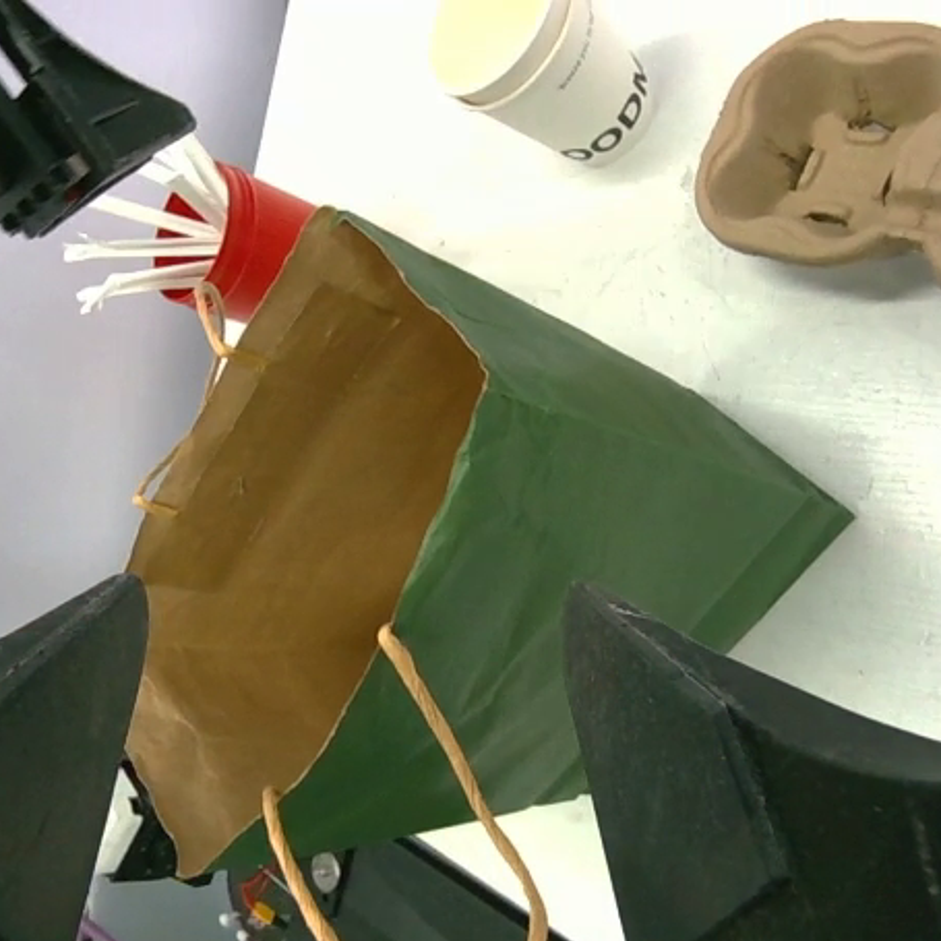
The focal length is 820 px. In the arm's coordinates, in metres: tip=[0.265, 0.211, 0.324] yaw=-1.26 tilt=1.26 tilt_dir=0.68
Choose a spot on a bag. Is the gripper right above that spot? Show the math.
Bag: pixel (578, 518)
Where the gripper would land: (888, 646)
Gap right in the image ≈ -0.025 m
Gap up in the image ≈ 0.034 m
Image right, in the arm's axes = (cos(yaw), sin(yaw)) = (cos(-1.26), sin(-1.26)) = (0.306, -0.952)
Image up, in the arm's axes = (-sin(yaw), cos(yaw)) = (0.952, 0.306)
Move = gap right × image right + gap up × image up = -0.025 × (0.306, -0.952) + 0.034 × (0.952, 0.306) = (0.025, 0.034) m
New position = tip + move = (0.265, 0.211) + (0.025, 0.034) = (0.290, 0.245) m
Length of the move = √(0.025² + 0.034²) = 0.042 m
Lined up (within 0.02 m)? 0.042 ≥ 0.02, so no
